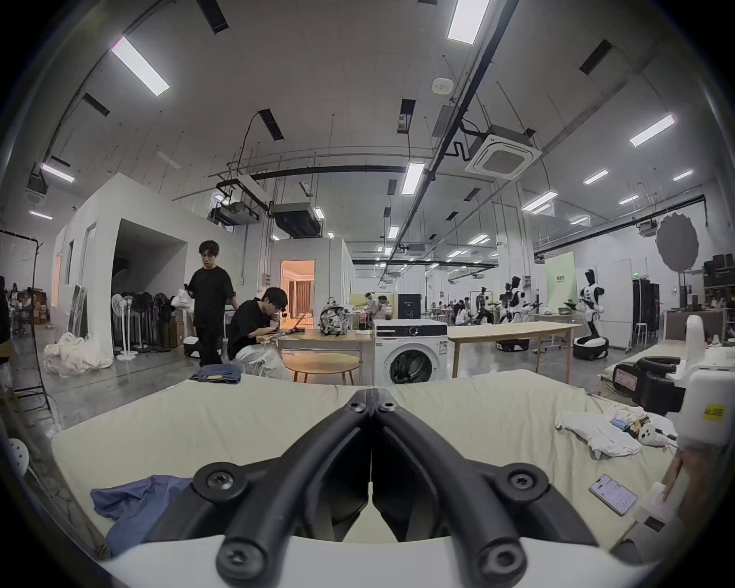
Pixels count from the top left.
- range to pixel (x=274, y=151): 5.0 m.
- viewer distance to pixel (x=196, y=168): 4.6 m.
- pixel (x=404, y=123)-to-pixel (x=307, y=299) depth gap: 2.6 m.
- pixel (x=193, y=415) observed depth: 0.5 m.
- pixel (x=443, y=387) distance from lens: 1.0 m.
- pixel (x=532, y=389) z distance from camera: 0.8 m.
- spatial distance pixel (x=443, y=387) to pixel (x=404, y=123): 5.7 m.
